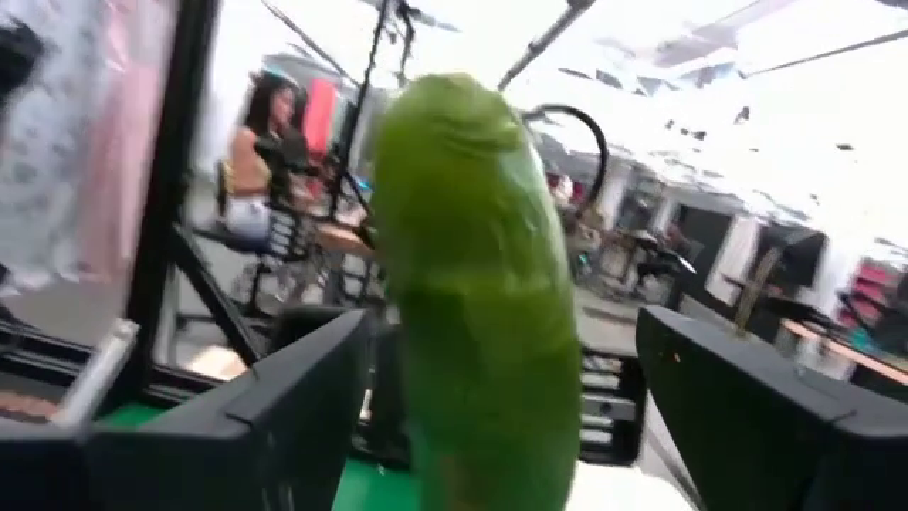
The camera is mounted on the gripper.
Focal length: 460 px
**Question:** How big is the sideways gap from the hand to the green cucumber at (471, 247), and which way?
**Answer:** left 0.6cm

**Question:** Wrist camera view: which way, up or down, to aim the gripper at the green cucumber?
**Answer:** up

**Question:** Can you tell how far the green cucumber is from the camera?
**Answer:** 8.8cm

